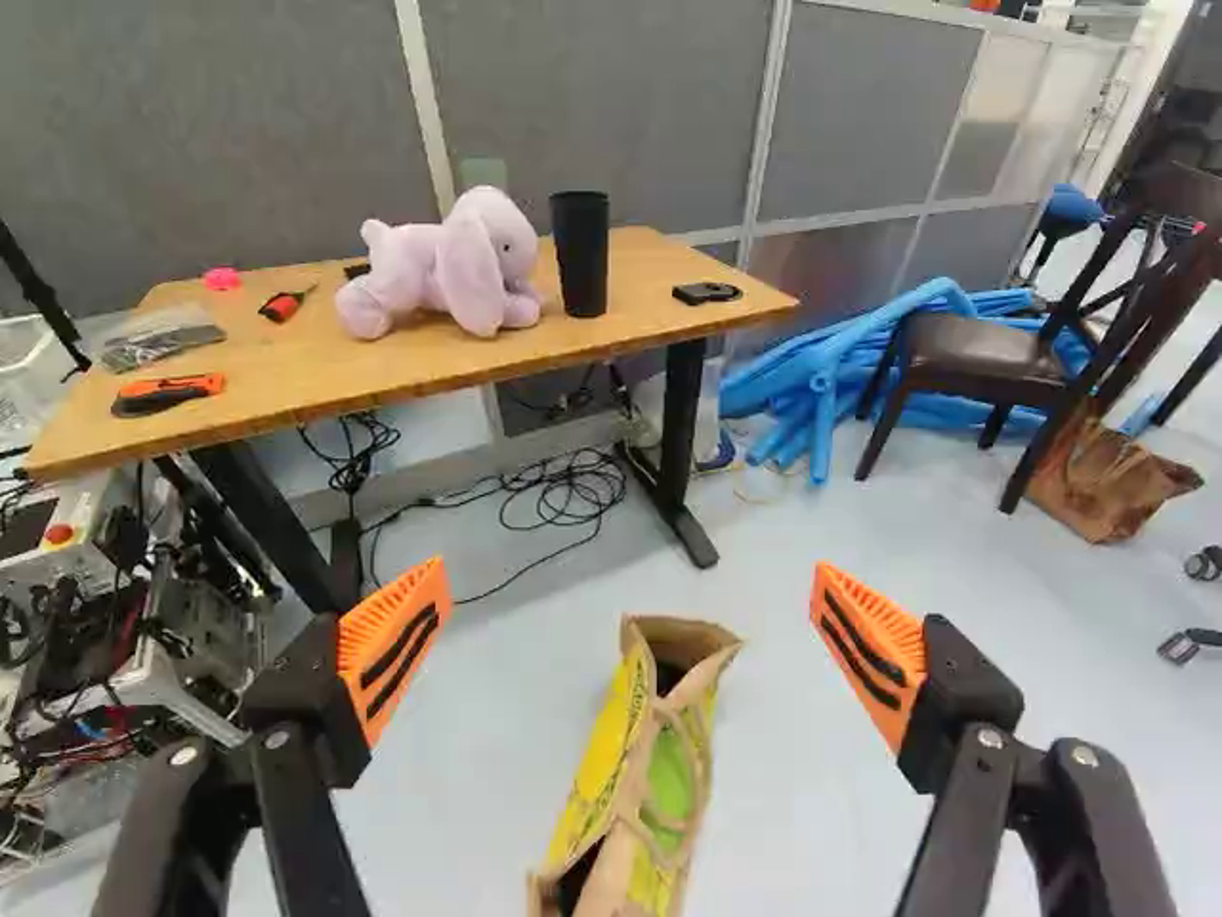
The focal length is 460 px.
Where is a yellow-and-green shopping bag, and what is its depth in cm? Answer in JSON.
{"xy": [673, 780], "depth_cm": 69.0}
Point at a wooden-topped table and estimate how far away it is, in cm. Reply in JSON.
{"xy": [287, 390], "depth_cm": 55.6}
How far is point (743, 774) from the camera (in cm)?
86.3
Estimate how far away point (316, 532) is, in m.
1.319
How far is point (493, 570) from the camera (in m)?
1.216
